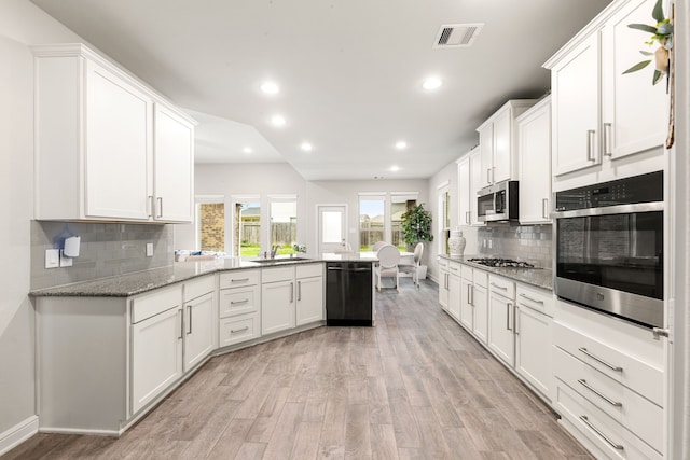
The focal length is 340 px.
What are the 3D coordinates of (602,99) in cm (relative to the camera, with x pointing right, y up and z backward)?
(135, 68, -178)

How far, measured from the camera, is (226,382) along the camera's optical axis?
2705 millimetres

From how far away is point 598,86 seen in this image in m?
1.79

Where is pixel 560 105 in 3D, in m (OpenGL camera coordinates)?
(1.36, 0.79, -2.14)

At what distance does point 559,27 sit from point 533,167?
3.65ft

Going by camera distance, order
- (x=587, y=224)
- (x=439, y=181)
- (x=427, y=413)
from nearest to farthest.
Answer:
(x=587, y=224) → (x=427, y=413) → (x=439, y=181)

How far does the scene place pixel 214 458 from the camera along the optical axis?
1.81 meters

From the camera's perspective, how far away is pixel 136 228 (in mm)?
2969

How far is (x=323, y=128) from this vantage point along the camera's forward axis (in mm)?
4578

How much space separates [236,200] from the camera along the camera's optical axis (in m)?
8.72

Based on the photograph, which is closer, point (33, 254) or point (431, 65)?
point (33, 254)

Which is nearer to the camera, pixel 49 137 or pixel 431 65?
pixel 49 137

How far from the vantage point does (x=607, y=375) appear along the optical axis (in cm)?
169

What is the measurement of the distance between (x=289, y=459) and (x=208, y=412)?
78cm

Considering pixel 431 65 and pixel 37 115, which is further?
pixel 431 65

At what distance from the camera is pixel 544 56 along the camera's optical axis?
2.71 metres

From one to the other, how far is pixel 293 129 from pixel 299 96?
117cm

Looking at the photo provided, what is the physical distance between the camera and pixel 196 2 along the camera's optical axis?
81.3 inches

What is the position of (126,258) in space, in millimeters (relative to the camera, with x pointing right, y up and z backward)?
(-1824, -234, -2830)

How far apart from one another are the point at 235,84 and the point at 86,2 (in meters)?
1.22

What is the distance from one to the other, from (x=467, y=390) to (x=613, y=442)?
39.5 inches

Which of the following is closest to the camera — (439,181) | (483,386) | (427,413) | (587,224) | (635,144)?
(635,144)

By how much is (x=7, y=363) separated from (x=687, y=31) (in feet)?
9.68
